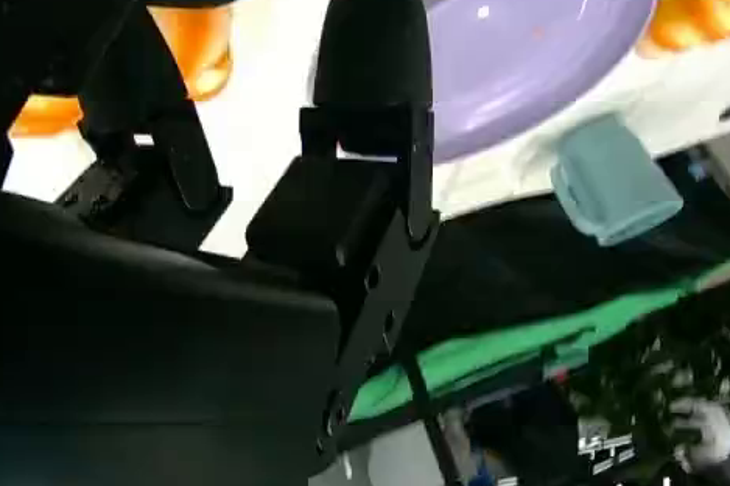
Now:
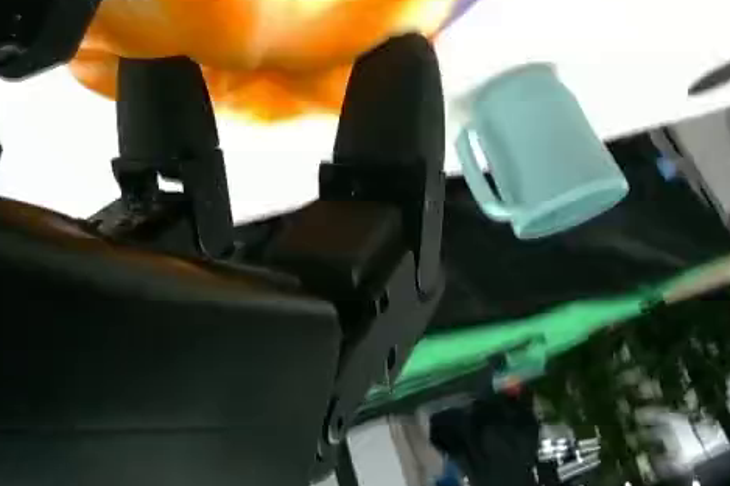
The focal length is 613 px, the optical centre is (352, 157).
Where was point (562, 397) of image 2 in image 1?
[598, 390]
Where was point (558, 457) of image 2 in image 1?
[592, 453]
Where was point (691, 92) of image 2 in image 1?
[722, 118]
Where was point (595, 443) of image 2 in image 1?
[628, 439]
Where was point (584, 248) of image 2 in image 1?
[627, 247]
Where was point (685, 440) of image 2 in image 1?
[720, 429]
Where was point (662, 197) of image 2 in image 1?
[695, 199]
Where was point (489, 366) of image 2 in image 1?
[539, 357]
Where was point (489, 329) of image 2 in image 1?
[547, 322]
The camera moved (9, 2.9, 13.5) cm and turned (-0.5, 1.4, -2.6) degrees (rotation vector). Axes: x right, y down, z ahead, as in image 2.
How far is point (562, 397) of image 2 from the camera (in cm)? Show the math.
In image 1: (598, 390)
Lens distortion: small
Corrected for the turn = (598, 390) rotated by (0.5, -1.4, 2.6) degrees = (569, 392)
Parallax in x = 569 - 562 = 7 px, too small to triangulate
Depth: about 402.1 cm
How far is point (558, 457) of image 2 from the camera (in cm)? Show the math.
In image 1: (592, 453)
Lens distortion: small
Corrected for the turn = (592, 453) rotated by (0.5, -1.4, 2.6) degrees = (561, 454)
Parallax in x = 561 - 558 = 3 px, too small to triangulate
Depth: about 387.5 cm
